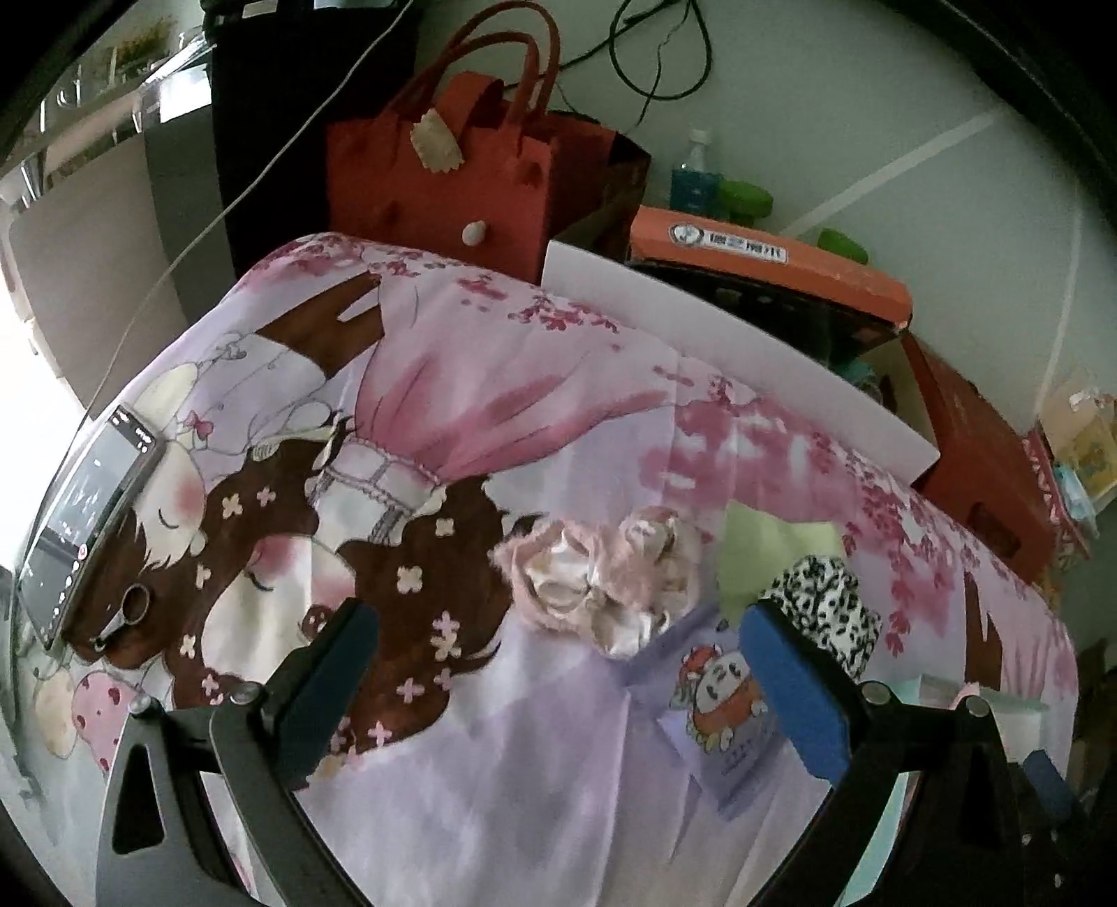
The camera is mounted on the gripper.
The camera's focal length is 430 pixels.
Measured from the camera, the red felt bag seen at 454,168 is 31.9cm away.
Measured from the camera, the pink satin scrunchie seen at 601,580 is 16.5cm away.
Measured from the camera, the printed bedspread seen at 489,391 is 25.4cm away.
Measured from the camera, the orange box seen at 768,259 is 25.8cm away.
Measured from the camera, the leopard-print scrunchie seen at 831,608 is 15.9cm away.
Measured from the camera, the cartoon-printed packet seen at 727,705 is 14.6cm away.
